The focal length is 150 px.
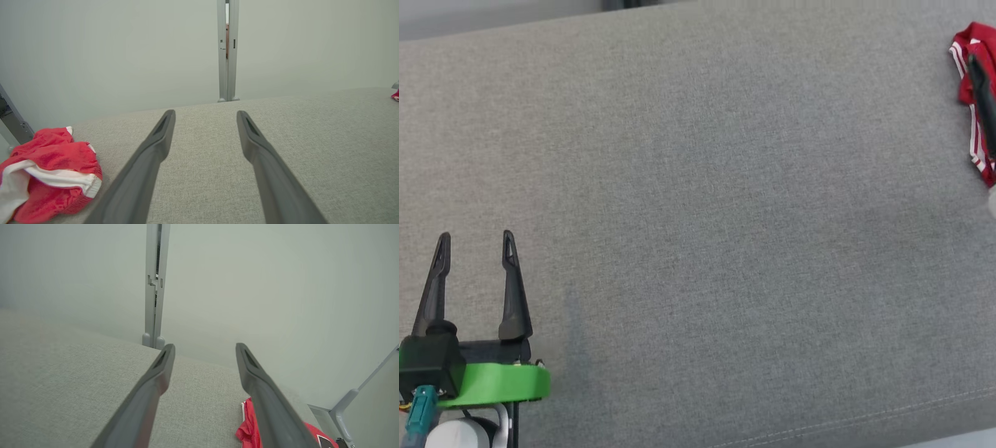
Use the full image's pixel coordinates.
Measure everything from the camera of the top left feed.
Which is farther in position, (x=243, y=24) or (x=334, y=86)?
(x=334, y=86)

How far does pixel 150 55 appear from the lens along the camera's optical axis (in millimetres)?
618

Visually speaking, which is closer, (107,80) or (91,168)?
(91,168)

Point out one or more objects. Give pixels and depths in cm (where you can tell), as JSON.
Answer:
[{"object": "grey post", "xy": [232, 62], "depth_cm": 65.9}, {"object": "garment", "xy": [396, 95]}]

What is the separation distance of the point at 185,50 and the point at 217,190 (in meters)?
0.555

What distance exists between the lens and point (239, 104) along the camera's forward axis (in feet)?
1.348

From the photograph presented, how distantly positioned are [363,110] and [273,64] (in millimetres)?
408

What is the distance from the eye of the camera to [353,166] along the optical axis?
0.208 m

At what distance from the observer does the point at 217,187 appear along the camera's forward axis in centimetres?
20.4

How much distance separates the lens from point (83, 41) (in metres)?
0.571

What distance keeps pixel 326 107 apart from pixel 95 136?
53.7cm

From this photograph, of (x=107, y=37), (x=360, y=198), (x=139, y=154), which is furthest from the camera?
(x=107, y=37)

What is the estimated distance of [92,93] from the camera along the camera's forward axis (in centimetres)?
67.8

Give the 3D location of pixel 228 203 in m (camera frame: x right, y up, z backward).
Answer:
(0.035, -0.111, -0.185)

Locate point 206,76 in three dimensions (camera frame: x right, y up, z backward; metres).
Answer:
(0.031, 0.160, -0.680)

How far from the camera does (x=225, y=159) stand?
0.240 meters

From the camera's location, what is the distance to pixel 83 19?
53.5cm

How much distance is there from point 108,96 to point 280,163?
777 millimetres
